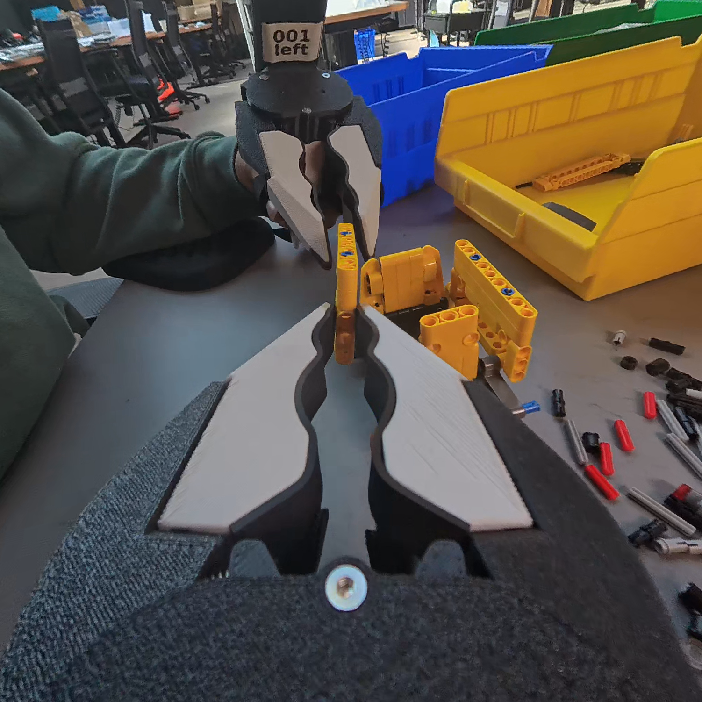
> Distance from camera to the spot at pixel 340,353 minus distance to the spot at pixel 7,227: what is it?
-17.3 centimeters
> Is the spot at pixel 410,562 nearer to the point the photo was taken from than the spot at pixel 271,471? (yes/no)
no
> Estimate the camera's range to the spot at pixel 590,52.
44.8 centimeters
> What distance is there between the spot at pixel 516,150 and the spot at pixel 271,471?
41.7 centimeters
